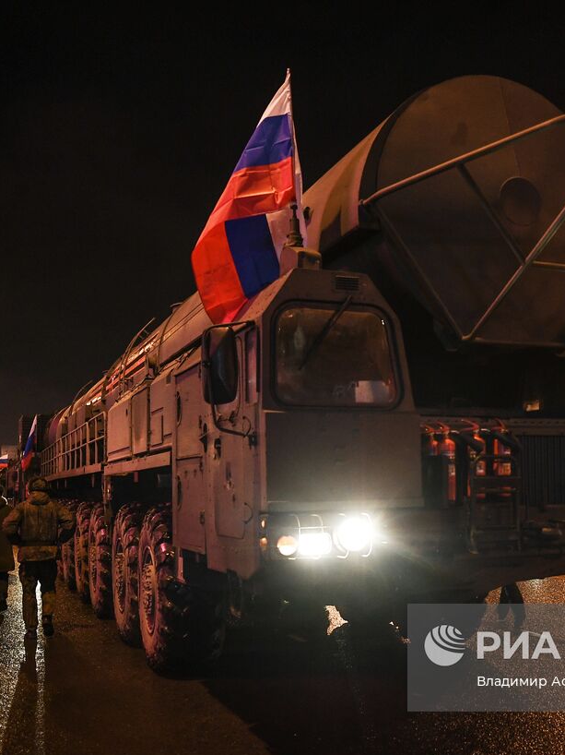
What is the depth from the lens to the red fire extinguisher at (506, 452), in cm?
600.4
